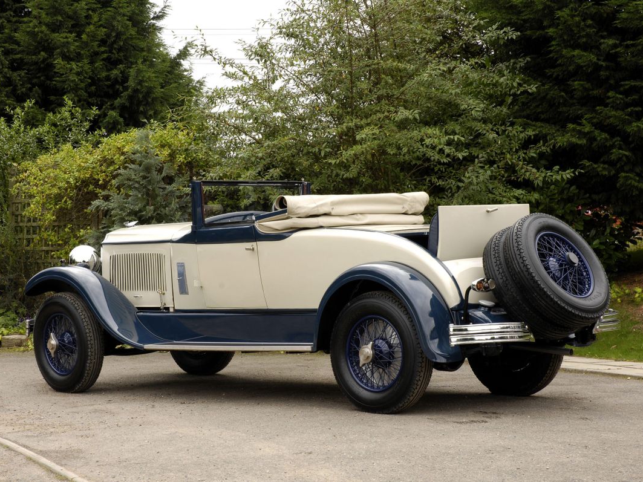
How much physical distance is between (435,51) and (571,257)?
21.7 feet

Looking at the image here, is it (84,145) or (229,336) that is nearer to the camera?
(229,336)

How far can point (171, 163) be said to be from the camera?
11.5 m

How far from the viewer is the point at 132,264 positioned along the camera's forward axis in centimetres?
774

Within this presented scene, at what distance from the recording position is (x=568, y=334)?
583 cm

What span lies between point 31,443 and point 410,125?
656 cm

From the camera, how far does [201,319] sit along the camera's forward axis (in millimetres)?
7001

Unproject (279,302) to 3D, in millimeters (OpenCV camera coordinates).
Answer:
(-330, 475, 6632)

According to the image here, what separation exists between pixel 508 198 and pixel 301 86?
2.92 metres

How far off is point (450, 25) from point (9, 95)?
11511mm

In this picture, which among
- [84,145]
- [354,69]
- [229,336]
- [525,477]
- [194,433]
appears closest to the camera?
[525,477]

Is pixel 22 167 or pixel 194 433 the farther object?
pixel 22 167

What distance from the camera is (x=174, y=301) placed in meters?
7.40

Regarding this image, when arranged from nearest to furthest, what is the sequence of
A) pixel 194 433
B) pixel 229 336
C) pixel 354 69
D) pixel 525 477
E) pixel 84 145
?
1. pixel 525 477
2. pixel 194 433
3. pixel 229 336
4. pixel 354 69
5. pixel 84 145

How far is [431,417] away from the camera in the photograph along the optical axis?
5.81 meters

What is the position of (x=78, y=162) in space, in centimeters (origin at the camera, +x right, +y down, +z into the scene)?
(-330, -106, 1154)

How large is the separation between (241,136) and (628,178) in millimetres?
4851

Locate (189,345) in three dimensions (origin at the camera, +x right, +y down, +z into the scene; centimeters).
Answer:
(-108, 85, 691)

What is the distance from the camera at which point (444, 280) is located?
5728 mm

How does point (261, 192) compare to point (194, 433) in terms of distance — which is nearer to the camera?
point (194, 433)

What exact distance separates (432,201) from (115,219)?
157 inches

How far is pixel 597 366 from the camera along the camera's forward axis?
8622 millimetres

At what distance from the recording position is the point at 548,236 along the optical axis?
19.4ft
